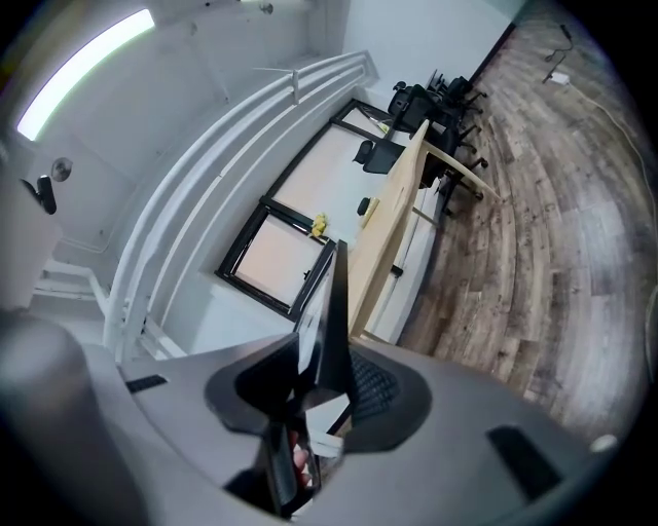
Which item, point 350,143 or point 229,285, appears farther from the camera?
point 350,143

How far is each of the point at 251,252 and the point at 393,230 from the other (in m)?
1.474

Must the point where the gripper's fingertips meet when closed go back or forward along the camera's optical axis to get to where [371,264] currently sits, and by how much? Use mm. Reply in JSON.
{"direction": "forward", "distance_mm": 398}

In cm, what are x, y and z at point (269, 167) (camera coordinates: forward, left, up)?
(142.9, 53.9, 97.7)

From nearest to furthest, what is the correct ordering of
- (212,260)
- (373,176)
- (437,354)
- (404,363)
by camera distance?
1. (404,363)
2. (437,354)
3. (212,260)
4. (373,176)

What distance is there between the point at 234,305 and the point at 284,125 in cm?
192.0

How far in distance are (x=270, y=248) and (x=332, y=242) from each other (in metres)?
0.659

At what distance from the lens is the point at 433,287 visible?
1.075 metres

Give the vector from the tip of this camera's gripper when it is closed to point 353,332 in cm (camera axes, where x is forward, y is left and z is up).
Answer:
(32.1, -9.9, -15.4)

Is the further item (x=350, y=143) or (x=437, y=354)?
(x=350, y=143)

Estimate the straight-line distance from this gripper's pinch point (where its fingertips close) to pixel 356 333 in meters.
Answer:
0.387

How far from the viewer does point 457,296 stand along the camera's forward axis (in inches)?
31.78

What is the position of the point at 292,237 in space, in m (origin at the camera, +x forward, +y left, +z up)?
(1.670, 0.321, 0.263)

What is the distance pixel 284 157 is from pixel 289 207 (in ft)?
1.957

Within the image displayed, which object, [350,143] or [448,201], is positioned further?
[350,143]

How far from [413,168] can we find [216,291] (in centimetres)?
151.0

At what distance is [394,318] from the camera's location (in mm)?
1271

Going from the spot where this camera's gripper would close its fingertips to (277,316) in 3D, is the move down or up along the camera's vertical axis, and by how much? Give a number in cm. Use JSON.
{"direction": "down", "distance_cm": 42.3}

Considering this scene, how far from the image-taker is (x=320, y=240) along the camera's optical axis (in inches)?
67.23

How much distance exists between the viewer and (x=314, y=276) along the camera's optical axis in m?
1.483

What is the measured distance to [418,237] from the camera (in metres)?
1.477

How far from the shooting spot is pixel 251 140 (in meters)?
1.159

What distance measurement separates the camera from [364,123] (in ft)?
6.662

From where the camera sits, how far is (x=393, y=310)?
1.343 metres

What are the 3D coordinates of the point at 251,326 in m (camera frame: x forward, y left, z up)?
(1.089, 0.542, -0.496)

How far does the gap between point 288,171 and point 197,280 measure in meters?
1.519

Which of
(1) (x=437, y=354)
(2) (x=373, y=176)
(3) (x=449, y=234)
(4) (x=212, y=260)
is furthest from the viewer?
(2) (x=373, y=176)
